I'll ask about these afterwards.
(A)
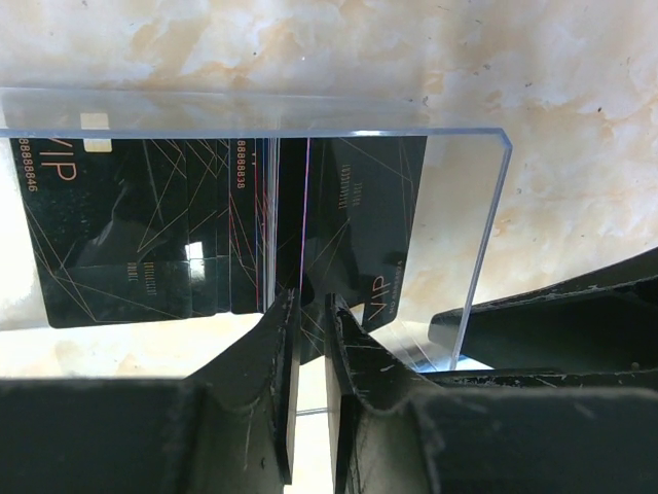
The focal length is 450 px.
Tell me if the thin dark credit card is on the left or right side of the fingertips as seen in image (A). Left.
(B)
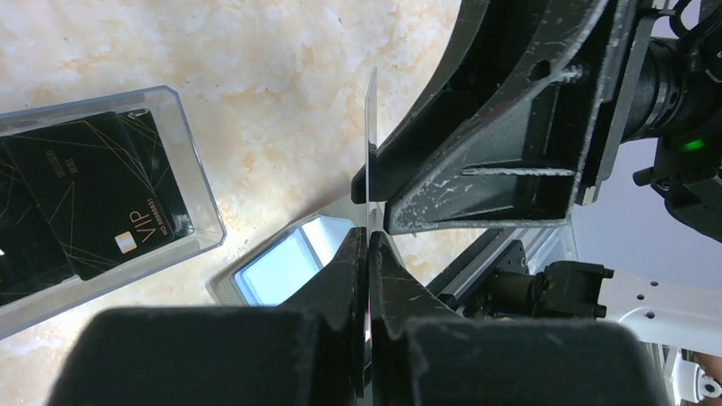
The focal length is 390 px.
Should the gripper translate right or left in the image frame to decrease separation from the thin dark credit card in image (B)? Left.
